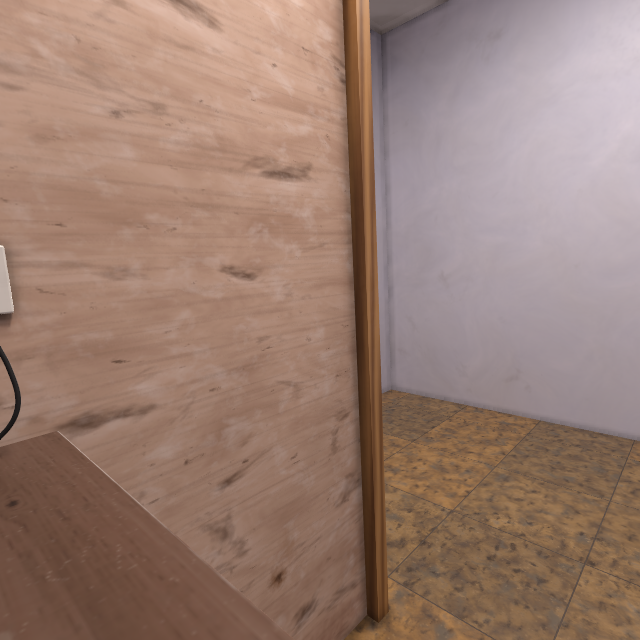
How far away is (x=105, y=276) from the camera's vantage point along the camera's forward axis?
23.47 inches

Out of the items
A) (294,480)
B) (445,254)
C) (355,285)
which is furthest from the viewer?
(445,254)

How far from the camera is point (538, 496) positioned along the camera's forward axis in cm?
164.8

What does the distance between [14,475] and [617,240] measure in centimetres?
247.7

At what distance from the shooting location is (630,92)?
75.48 inches

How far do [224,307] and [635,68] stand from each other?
231.1 centimetres

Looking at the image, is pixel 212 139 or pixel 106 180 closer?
pixel 106 180

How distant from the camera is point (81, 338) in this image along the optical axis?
0.578 metres

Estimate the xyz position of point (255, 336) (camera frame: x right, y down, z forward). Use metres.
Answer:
(-0.127, 0.032, 0.800)

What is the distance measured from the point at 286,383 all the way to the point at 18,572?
627 mm

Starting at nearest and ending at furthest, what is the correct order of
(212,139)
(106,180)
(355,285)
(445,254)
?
(106,180) < (212,139) < (355,285) < (445,254)

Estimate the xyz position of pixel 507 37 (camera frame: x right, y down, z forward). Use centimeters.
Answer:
(103.4, -155.8, 224.3)

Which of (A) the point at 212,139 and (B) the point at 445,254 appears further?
(B) the point at 445,254

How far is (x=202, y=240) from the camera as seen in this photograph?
70.6cm

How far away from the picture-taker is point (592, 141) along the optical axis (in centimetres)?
204.3

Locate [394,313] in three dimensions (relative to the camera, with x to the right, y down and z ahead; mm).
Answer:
(549, -48, 2998)

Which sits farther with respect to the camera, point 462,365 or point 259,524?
point 462,365

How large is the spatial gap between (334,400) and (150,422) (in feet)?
1.478

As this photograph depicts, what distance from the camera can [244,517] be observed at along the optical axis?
0.806 meters

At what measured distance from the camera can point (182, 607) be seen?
0.718 ft

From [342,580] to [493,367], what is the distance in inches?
72.95

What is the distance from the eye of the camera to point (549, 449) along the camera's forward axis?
6.676 feet

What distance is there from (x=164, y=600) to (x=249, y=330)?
58.3 cm
